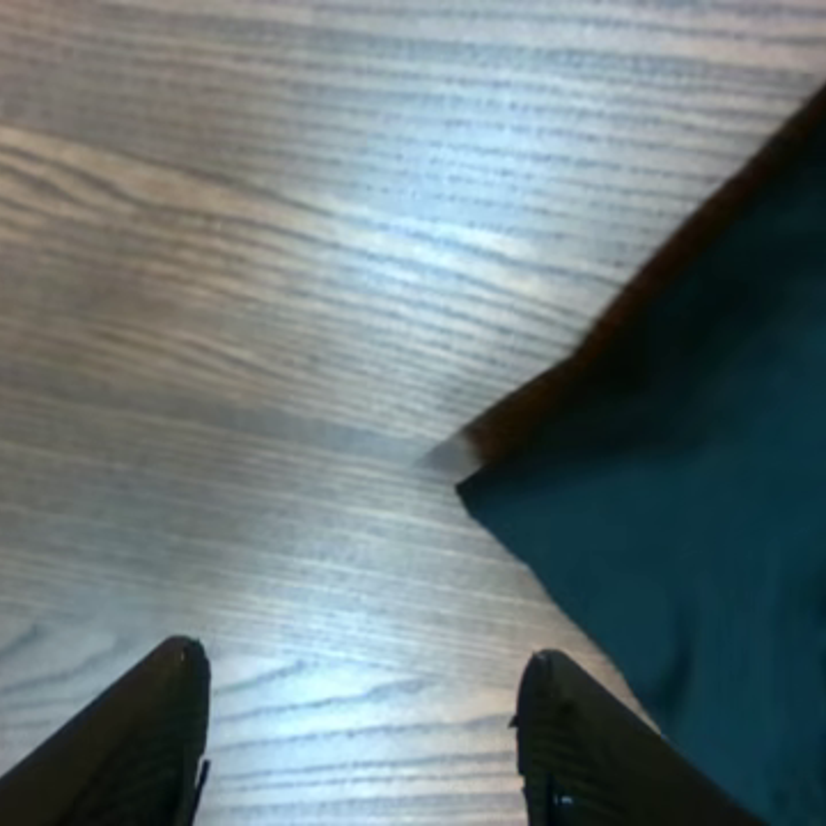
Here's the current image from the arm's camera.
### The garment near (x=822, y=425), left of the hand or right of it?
That's right.

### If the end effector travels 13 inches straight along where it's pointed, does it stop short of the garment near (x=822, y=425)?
nope

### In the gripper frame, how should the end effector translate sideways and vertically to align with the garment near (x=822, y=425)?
Shift 6.3 inches right and 1.8 inches down.

